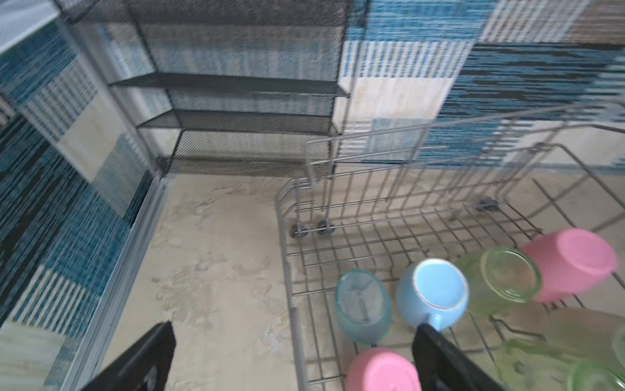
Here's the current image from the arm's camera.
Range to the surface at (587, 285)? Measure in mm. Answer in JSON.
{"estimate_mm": 349}
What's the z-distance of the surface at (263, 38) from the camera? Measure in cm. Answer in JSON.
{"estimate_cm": 41.5}
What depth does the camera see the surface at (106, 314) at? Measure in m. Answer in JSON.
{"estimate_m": 0.401}
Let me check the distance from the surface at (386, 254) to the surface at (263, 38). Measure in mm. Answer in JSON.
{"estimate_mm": 415}
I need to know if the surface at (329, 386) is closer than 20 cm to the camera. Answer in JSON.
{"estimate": false}
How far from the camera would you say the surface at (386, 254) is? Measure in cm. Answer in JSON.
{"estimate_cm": 47.2}
